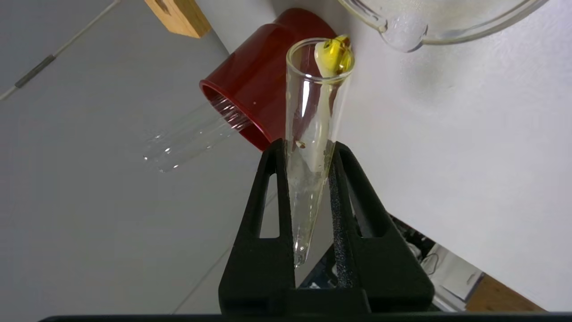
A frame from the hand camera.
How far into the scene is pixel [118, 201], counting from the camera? Approximately 39.4 cm
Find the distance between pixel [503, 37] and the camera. Approximately 13.1 cm
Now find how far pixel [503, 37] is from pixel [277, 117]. Approximately 12.5 cm
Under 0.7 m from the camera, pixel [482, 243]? Yes
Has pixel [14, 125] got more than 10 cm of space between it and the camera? Yes
